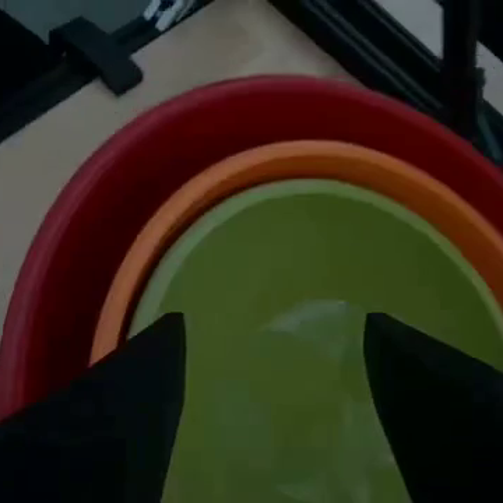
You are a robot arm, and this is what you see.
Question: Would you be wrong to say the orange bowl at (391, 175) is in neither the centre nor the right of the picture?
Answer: Yes

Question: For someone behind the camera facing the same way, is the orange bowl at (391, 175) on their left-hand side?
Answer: No

